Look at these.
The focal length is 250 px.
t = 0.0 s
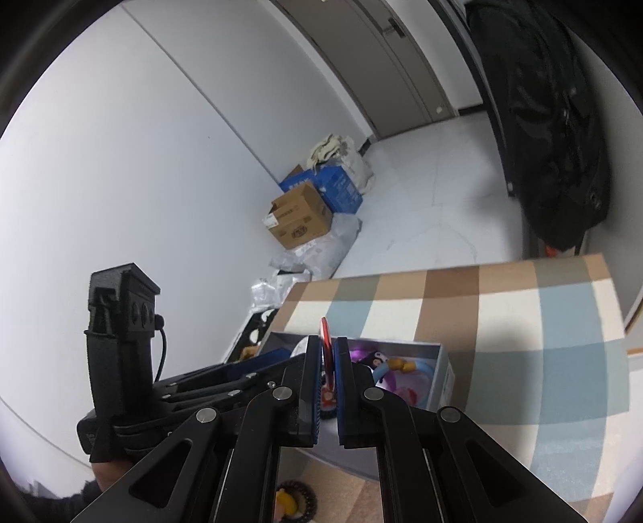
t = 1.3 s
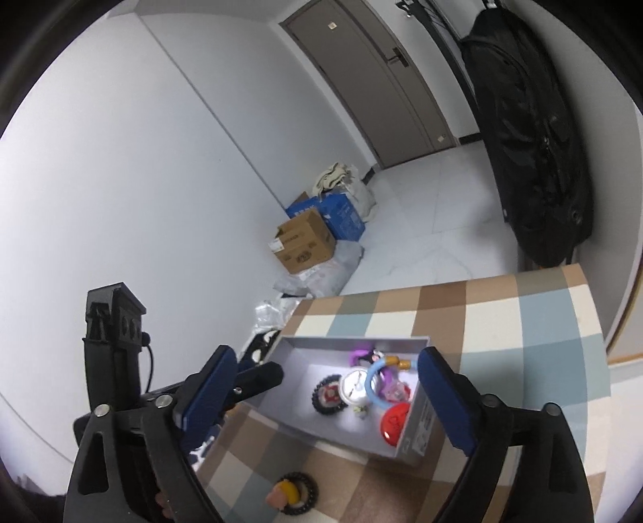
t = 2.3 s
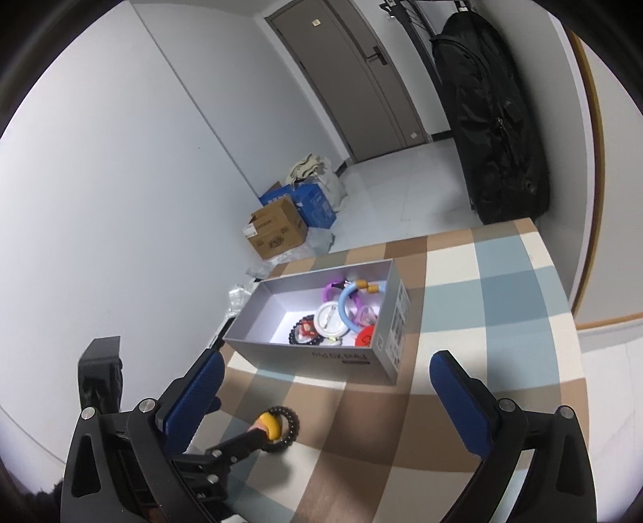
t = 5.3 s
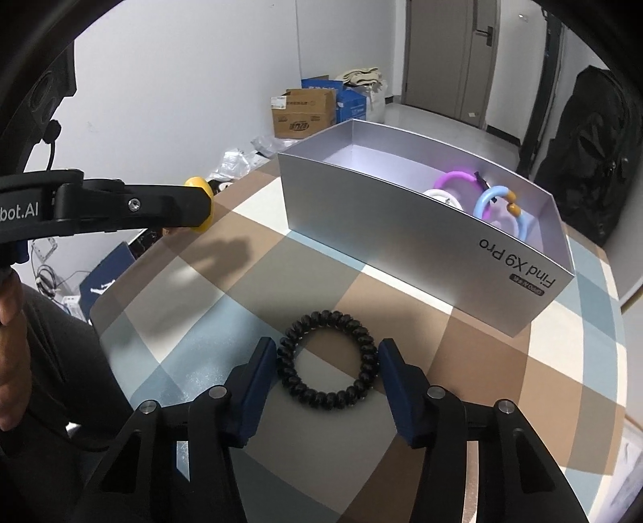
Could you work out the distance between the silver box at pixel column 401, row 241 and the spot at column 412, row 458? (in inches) about 4 in
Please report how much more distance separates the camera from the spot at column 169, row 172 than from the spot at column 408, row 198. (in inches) about 25 in
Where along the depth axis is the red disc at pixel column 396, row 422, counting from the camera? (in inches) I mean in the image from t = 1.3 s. about 7 in
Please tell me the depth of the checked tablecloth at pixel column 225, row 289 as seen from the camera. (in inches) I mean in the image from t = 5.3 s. about 6 in
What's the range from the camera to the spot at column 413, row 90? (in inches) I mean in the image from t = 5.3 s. about 71 in
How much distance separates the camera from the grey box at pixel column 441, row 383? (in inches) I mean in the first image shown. about 5 in
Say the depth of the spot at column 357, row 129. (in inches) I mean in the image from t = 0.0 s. about 83 in
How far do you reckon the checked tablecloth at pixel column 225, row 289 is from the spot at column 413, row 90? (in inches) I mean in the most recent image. about 104 in
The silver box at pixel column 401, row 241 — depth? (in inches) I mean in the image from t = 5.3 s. about 5 in
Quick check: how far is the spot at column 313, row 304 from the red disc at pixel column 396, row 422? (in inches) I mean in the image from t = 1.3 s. about 11 in
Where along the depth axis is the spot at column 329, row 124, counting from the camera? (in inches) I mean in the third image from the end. about 77 in
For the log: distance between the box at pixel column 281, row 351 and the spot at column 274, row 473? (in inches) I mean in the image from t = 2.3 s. about 5 in
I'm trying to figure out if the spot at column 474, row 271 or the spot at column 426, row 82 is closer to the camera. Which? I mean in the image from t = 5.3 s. the spot at column 474, row 271
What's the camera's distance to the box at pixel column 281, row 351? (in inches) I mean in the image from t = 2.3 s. about 8 in
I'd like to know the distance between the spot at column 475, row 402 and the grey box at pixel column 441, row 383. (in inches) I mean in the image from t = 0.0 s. about 2 in
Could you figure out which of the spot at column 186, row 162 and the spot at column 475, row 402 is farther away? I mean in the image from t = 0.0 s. the spot at column 186, row 162
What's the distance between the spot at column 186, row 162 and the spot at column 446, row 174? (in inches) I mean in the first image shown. about 52 in
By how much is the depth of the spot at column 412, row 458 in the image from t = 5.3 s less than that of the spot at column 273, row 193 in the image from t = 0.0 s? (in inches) 48 in
